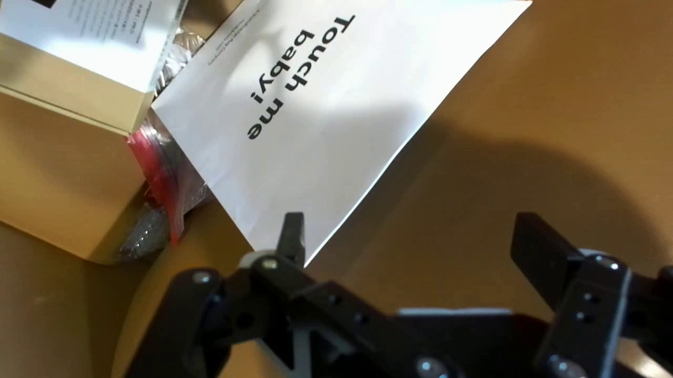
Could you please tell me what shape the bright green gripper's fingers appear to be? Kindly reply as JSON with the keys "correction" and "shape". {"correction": "The gripper is black, not bright green.", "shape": "blocky"}
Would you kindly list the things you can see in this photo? Printed white paper, clear plastic bag with red, cardboard-like box, black gripper, brown surface
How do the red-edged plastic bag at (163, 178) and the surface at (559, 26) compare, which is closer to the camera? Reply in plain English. The surface at (559, 26) is nearer.
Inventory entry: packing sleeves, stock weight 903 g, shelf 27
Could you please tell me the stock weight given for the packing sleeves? 903 g
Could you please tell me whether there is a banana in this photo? No, there isn't.
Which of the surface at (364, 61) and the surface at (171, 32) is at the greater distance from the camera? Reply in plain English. The surface at (171, 32) lies farther out.
